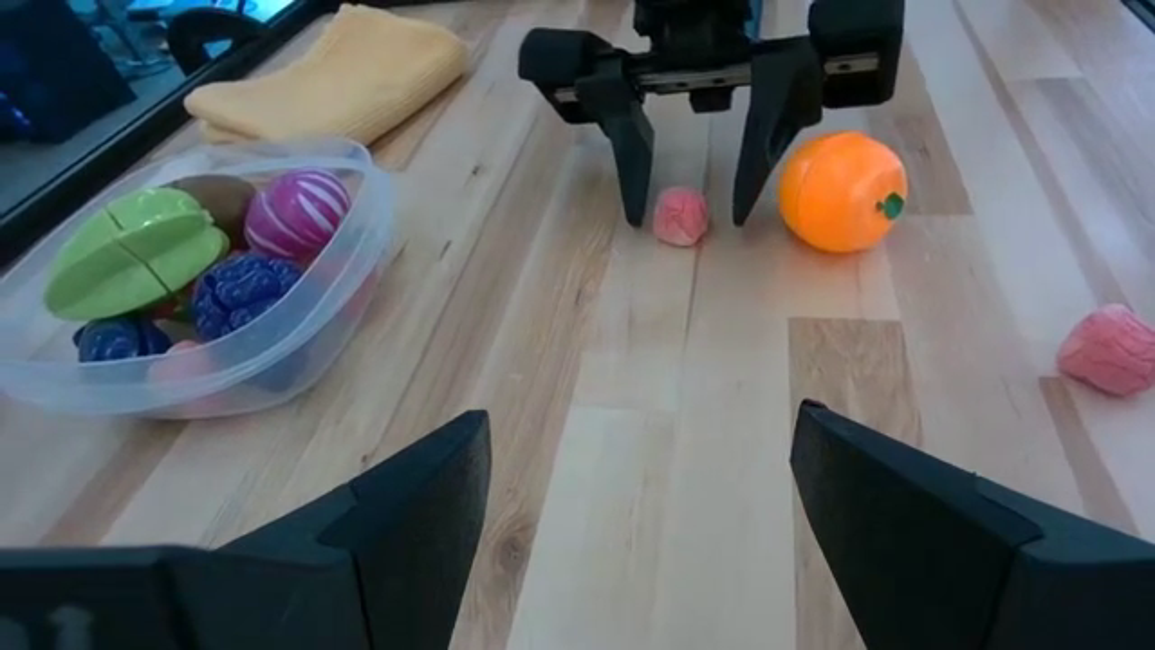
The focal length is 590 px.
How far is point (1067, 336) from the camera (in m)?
0.239
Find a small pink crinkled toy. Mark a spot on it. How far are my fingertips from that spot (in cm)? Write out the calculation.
Where the fingertips would meet: pixel (637, 434), depth: about 11.0 cm
Small pink crinkled toy: pixel (679, 213), depth: about 29.8 cm
Forward = object depth - fingertip depth = 29.8 - 11.0 = 18.8 cm
Right of the fingertips: about 3.9 cm
Down from the fingertips: about -7.9 cm
Distance = sqrt(forward^2 + right^2 + down^2) = sqrt(18.8^2 + 3.9^2 + (-7.9)^2) = 20.8 cm
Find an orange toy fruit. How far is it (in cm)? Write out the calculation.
Position in the image: (843, 174)
Edge pixels: (780, 192), (906, 192)
Size in the image = 906 - 780 = 126 px
Actual size: about 5.5 cm
Distance from the camera = focal length * actual size / size in the image = 590 * 5.5 / 126 = 25.8 cm
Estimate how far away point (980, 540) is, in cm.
6.1
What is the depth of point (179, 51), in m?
0.606
